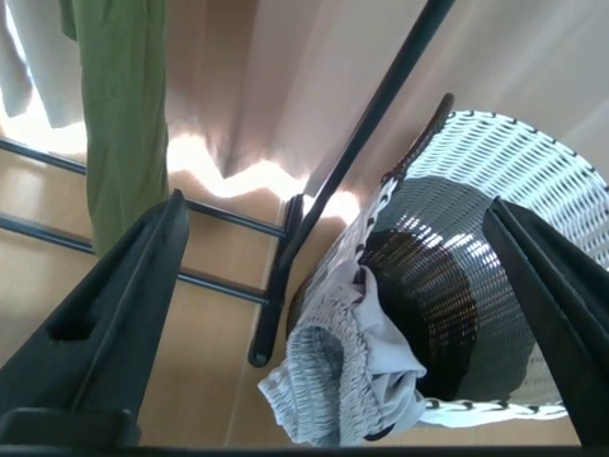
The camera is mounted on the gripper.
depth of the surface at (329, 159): 885 millimeters.
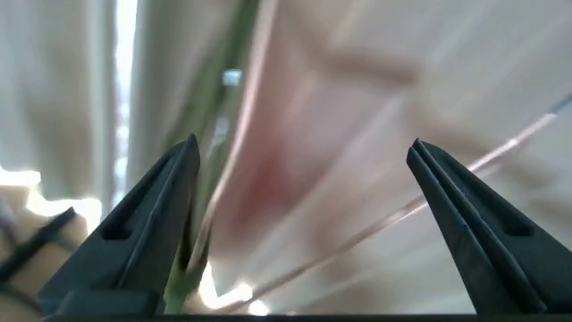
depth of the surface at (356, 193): 531 millimeters.
